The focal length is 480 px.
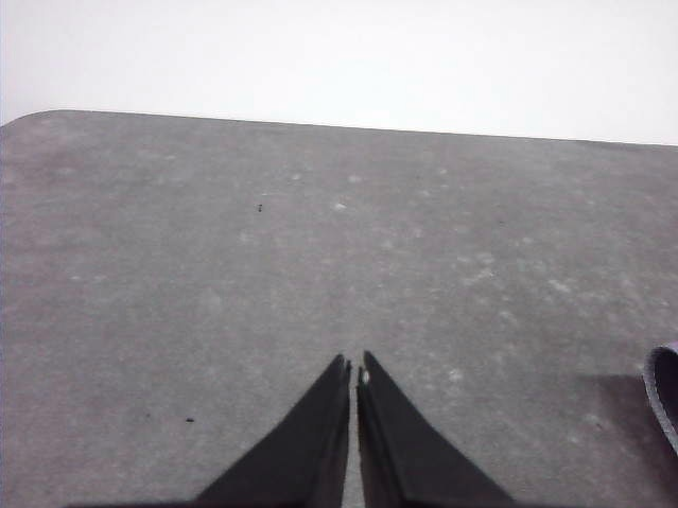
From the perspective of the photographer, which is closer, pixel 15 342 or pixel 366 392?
pixel 366 392

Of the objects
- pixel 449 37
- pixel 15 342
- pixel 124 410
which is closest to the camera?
pixel 124 410

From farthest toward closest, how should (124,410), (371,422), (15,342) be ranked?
1. (15,342)
2. (124,410)
3. (371,422)

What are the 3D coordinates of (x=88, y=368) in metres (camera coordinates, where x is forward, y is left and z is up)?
(0.281, 0.143, -0.066)

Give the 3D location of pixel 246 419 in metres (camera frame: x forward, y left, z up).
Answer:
(0.257, 0.049, -0.087)

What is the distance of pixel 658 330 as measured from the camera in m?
0.340

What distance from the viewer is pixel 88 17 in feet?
2.076

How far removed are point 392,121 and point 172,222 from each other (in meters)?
0.387

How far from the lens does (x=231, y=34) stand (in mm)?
642

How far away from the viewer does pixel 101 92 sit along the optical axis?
68.4 centimetres

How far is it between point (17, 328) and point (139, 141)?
1.159ft

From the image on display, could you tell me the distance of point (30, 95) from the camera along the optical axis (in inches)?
27.05

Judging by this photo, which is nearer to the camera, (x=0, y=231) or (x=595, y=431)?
(x=595, y=431)

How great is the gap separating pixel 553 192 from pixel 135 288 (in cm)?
44.6

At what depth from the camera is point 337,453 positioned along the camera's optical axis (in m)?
0.095

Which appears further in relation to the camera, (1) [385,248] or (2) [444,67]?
(2) [444,67]

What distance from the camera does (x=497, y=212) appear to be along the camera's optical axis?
49.2cm

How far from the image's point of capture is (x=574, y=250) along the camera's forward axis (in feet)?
1.420

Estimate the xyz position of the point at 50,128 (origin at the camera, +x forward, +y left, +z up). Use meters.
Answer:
(0.628, 0.368, 0.160)

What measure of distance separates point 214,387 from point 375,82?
52.2 centimetres

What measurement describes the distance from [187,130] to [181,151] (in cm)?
7.9

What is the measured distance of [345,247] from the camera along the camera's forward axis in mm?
414

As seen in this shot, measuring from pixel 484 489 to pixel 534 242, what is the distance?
40.7 centimetres
